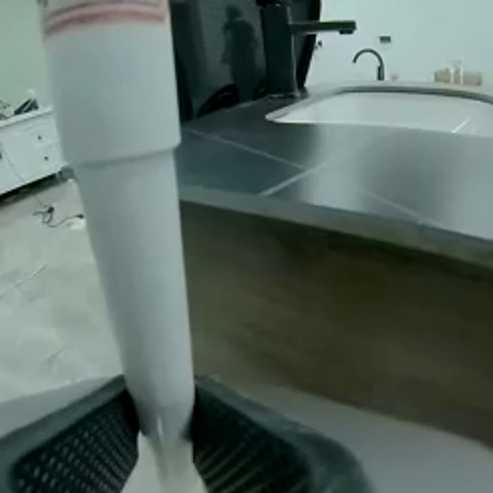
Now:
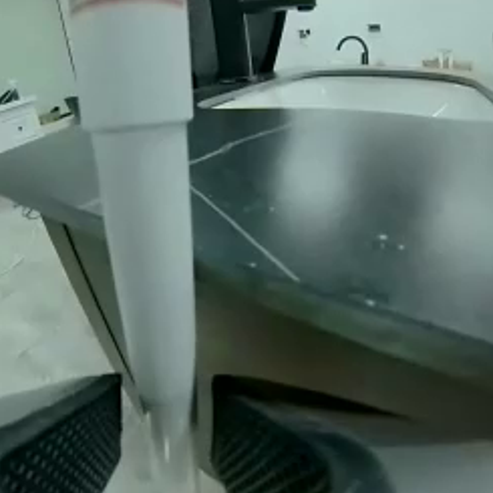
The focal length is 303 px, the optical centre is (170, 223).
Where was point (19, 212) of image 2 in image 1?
[39, 219]
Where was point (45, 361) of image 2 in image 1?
[74, 364]
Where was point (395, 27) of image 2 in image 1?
[405, 38]
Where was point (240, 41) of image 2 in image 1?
[287, 60]
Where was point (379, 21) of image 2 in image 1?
[389, 32]
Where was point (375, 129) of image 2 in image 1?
[436, 144]
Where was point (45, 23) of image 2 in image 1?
hidden
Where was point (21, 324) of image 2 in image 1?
[48, 328]
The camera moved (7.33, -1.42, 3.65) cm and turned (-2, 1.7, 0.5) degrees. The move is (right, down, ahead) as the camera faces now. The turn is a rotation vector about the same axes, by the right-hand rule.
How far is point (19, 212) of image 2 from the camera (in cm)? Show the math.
Match in image 1: (39, 219)
Lens distortion: too large to triangulate
Depth ≈ 222.5 cm
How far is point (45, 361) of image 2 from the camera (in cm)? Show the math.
Match in image 1: (74, 364)
Lens distortion: too large to triangulate
Depth ≈ 98.1 cm
